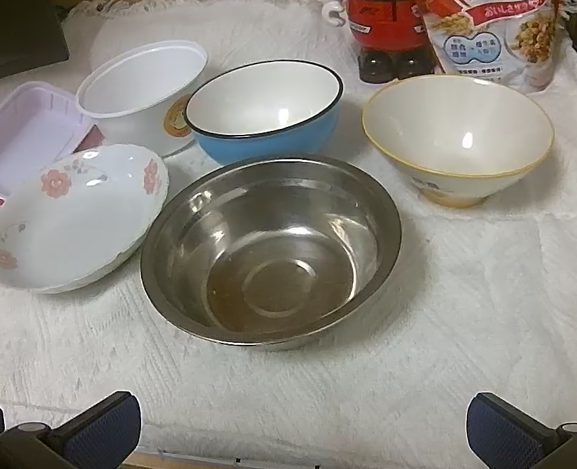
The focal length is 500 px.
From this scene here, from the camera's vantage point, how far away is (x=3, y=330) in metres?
0.375

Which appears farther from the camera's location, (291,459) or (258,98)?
(258,98)

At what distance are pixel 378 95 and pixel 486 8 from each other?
0.573ft

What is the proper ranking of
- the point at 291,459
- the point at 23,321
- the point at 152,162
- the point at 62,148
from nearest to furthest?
the point at 291,459, the point at 23,321, the point at 152,162, the point at 62,148

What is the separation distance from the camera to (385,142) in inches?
15.74

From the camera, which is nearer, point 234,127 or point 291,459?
point 291,459

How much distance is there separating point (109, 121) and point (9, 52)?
26.4 cm

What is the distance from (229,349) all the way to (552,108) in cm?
41.4

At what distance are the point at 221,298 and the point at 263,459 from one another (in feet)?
0.413

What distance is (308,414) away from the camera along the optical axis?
29.2cm

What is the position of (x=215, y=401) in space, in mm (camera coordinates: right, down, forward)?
(-47, 106, 308)

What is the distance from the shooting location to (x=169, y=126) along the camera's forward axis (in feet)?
1.592

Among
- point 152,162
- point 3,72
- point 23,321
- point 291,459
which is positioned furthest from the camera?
point 3,72

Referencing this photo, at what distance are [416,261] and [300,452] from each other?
16.4cm

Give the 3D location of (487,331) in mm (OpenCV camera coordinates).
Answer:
(132, 63, 312)

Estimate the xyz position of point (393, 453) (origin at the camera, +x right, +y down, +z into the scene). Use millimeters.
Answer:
(60, 125, 266)

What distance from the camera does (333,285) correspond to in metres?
0.359

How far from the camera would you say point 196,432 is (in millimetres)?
295

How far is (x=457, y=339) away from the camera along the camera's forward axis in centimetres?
31.2

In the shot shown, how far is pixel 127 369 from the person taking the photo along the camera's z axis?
0.333 metres

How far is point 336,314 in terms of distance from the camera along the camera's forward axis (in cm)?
27.8

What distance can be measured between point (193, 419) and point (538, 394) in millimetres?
217

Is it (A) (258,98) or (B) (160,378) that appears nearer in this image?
(B) (160,378)
